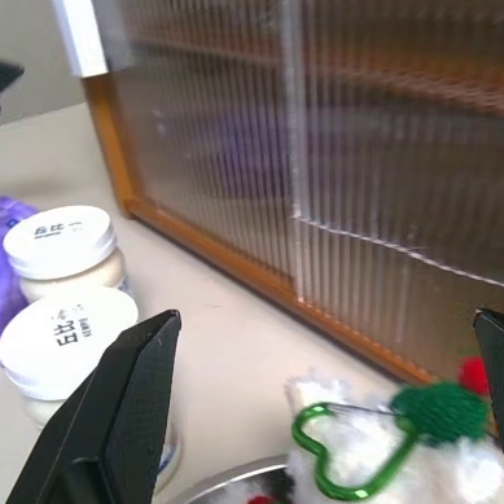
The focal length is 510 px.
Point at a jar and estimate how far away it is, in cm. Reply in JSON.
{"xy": [62, 248], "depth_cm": 24.7}
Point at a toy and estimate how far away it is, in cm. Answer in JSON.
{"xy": [382, 477], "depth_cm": 14.1}
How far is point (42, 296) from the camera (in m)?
0.254
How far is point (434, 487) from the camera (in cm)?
14.4
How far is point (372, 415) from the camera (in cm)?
16.1
